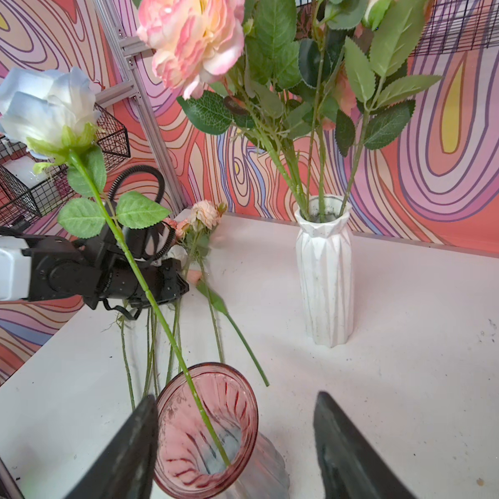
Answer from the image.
A curtain drawn across the picture starting from the right side would cover which first, the white ribbed vase at (323,240) or the green stem at (77,161)? the white ribbed vase
After rotating the picture half a turn, is the green stem at (77,161) on the left or right of the white ribbed vase at (323,240)? right
Moving straight from the camera at a steady speed, which of the green stem at (77,161) or the white ribbed vase at (323,240) would be reached later? the white ribbed vase
If you moved straight from the lens to each object at the same pace, which trip, to the white ribbed vase at (323,240) or the pink bloom at (193,30), would be quicker? the pink bloom
Scanning the photo from top to bottom, which of the white ribbed vase at (323,240) or the pink bloom at (193,30) would you reach last? the white ribbed vase
